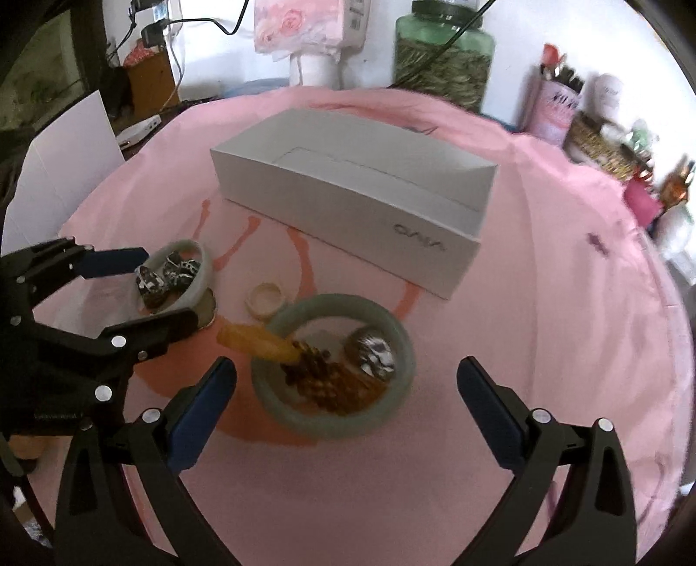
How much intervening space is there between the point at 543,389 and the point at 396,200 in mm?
160

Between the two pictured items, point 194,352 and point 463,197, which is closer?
point 194,352

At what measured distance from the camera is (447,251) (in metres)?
0.121

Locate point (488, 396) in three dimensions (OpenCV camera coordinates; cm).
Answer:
(5.0, 3.9, 7.8)

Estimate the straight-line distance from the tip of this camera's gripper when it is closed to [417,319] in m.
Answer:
0.041

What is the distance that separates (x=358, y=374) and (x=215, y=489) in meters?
0.089

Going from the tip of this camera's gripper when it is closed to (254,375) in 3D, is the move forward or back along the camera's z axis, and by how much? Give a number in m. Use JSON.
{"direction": "back", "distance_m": 0.026}

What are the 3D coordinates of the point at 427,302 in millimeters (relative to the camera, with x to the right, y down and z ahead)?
(45, 10, 142)

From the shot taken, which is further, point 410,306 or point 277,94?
point 277,94

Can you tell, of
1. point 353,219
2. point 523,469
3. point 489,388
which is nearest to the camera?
point 523,469

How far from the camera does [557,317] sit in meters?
0.133

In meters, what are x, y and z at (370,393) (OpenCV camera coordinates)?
(0.010, 0.043, 0.099)

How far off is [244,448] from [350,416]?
0.055 meters

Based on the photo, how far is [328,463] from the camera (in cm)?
9.7

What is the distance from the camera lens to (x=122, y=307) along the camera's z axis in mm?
135

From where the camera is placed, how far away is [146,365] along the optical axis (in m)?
0.115

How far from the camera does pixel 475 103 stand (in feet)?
0.758

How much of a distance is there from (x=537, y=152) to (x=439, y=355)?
11.45 inches

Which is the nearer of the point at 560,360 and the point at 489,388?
the point at 489,388

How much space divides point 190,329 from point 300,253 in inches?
3.11

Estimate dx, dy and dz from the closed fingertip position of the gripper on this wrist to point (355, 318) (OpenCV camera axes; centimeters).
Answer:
(0.4, -2.0, 0.4)

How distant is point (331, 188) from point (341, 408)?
0.100 meters

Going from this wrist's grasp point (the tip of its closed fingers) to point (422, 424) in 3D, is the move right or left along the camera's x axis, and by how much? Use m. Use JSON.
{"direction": "right", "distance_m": 0.034}

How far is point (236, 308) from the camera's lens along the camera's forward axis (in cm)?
14.0

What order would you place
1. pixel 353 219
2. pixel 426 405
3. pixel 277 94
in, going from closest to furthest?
pixel 426 405, pixel 353 219, pixel 277 94

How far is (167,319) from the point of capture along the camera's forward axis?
0.347 feet

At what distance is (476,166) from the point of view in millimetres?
165
